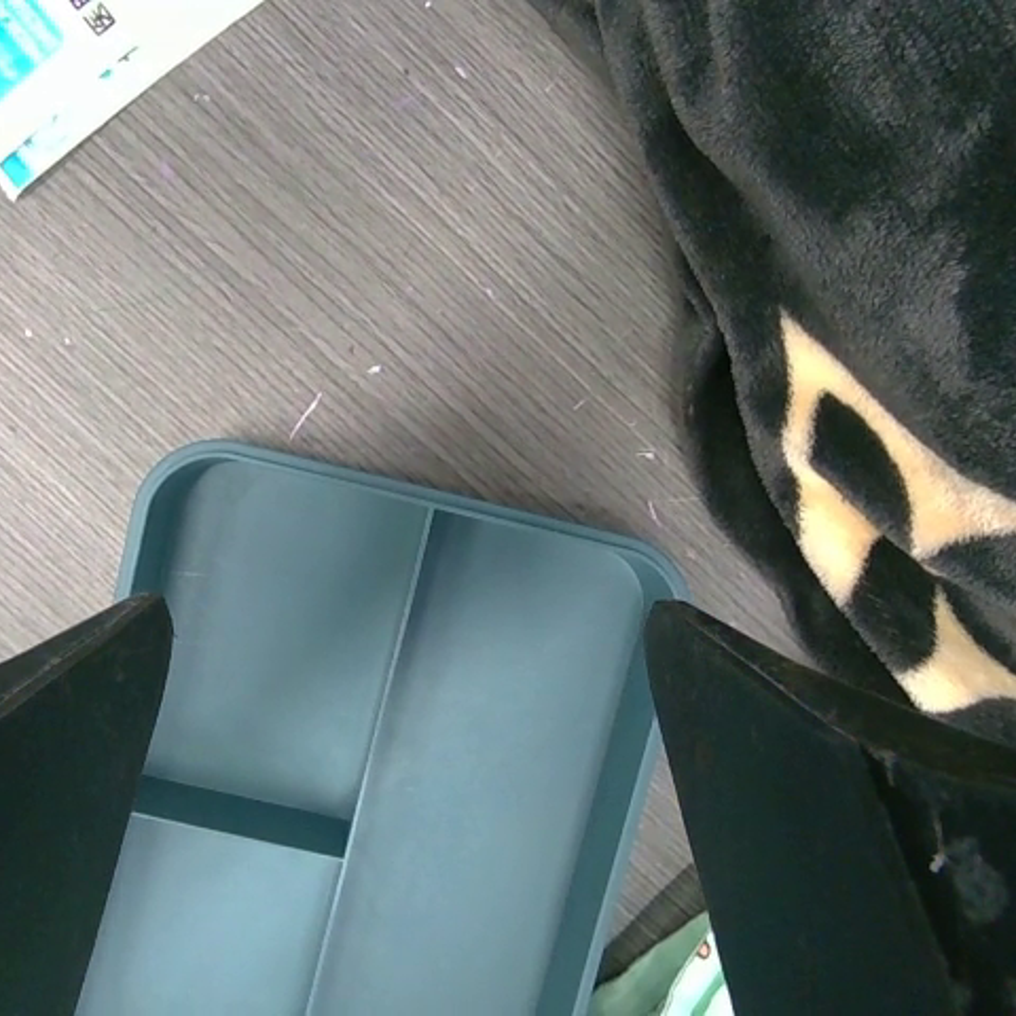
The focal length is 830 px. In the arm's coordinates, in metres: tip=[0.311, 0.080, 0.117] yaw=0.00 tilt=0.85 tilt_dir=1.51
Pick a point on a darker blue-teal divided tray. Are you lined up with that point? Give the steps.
Darker blue-teal divided tray: pixel (407, 746)
Going straight down, the gripper lands at: (387, 567)
Gap right in the image: about 0.006 m
Gap up in the image: about -0.056 m
Image right, in the arm's axes = (cos(yaw), sin(yaw)) = (cos(0.00), sin(0.00)) = (1.000, 0.000)
Image up, in the arm's axes = (-sin(yaw), cos(yaw)) = (0.000, 1.000)
Move = gap right * image right + gap up * image up = 0.006 * (1.000, 0.000) + (-0.056) * (0.000, 1.000) = (0.006, -0.056) m
Goal = tip + move = (0.311, 0.080) + (0.006, -0.056) = (0.317, 0.024) m
Length of the move = sqrt(0.006^2 + (-0.056)^2) = 0.056 m
Lined up (within 0.02 m)? 0.056 >= 0.02, so no
